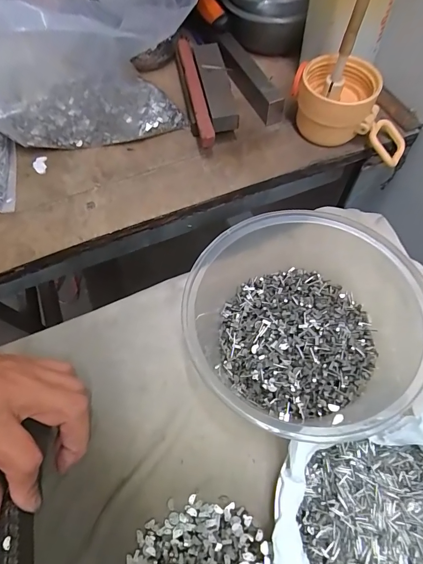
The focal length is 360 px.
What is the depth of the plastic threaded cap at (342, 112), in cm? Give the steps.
Edges: (299, 132), (400, 132)
Real size ≈ 8.7 cm
Apparent size = 400 − 299 = 101 px
Distance from the camera = focal length × real size / apparent size = 360 × 8.7 / 101 = 31.0 cm
